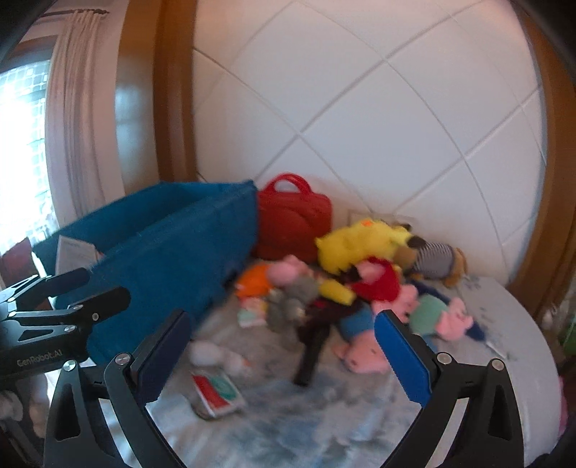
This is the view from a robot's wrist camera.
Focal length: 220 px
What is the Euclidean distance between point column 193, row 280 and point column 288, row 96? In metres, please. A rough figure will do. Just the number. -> 0.66
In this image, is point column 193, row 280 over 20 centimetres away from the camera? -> yes
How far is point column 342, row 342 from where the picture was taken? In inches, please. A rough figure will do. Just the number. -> 19
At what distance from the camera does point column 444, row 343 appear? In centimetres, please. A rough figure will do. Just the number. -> 42
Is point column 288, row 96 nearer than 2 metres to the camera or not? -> yes
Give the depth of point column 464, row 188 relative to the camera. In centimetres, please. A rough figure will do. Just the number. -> 58
